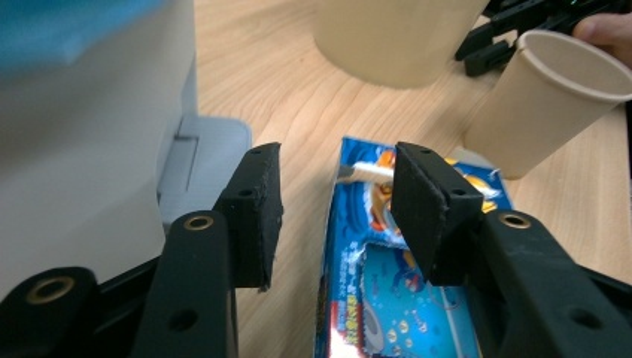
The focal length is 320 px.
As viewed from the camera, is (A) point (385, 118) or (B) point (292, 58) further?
(B) point (292, 58)

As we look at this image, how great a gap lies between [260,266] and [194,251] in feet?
0.078

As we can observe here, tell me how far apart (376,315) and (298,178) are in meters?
0.090

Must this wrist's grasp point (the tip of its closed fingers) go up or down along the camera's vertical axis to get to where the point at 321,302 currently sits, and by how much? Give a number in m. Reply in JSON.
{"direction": "down", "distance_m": 0.050}

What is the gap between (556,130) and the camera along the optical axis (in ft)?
0.655

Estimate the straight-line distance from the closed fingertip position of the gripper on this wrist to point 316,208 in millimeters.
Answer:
82

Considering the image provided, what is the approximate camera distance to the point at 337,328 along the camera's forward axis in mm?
119

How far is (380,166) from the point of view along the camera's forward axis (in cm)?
16.7

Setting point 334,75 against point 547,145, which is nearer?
point 547,145

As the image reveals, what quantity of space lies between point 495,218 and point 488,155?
0.185 meters

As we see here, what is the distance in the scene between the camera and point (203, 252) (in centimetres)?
6.4

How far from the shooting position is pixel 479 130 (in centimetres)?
24.0

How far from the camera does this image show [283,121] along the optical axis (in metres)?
0.234

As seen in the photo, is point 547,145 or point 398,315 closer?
point 398,315

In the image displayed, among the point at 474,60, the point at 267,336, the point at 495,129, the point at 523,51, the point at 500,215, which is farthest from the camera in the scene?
the point at 474,60

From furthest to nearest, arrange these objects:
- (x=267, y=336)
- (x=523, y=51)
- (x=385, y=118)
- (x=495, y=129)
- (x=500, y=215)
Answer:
(x=385, y=118), (x=495, y=129), (x=523, y=51), (x=267, y=336), (x=500, y=215)

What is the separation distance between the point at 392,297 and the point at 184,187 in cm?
11.5

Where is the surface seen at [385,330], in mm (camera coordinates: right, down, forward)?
(33, 72, 154)

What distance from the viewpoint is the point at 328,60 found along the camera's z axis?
11.74 inches

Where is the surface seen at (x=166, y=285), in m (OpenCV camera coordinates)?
(-0.026, 0.018, 0.056)

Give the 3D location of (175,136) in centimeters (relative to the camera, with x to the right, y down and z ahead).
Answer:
(-7.1, -2.1, 16.1)

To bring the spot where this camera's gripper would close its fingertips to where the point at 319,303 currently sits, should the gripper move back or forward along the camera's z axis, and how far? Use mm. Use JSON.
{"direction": "forward", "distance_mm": 26}

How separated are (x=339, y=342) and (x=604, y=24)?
332mm

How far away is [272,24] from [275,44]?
36mm

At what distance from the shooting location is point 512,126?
0.699ft

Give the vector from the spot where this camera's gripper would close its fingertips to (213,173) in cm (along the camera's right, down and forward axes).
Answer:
(-5.8, -0.5, 4.1)

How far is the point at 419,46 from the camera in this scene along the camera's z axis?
258 millimetres
